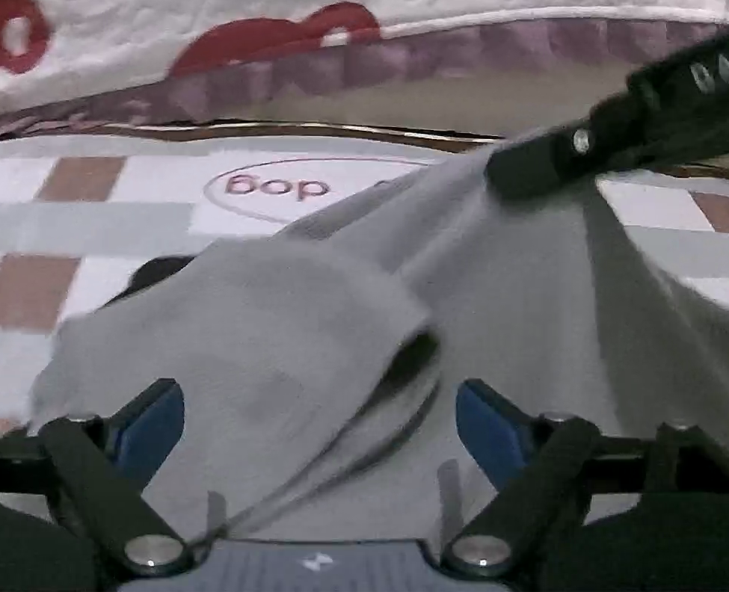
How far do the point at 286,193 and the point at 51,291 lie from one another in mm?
192

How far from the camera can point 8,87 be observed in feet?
1.432

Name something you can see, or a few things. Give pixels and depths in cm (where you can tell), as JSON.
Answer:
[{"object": "checked mat", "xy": [10, 223], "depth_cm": 37.2}, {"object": "grey waffle-knit garment", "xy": [309, 313]}]

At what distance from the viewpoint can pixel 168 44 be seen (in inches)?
16.92

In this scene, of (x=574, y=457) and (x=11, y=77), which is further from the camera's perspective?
(x=11, y=77)

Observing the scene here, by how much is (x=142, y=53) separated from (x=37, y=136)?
13.8 centimetres

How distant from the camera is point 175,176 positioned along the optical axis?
432mm

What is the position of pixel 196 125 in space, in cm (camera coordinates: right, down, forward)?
(-15.6, -15.8, 48.8)

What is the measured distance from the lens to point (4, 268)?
0.341 meters

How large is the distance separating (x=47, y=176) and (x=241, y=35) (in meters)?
0.208

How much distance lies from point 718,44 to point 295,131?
42.6 cm

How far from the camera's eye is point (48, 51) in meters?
0.421

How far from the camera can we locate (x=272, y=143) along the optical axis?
18.69 inches

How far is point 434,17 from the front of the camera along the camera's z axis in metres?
0.425

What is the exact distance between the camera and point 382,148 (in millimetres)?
485

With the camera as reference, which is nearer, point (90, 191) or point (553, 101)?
point (90, 191)

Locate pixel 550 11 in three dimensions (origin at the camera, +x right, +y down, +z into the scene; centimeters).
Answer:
(16.3, -23.6, 41.0)
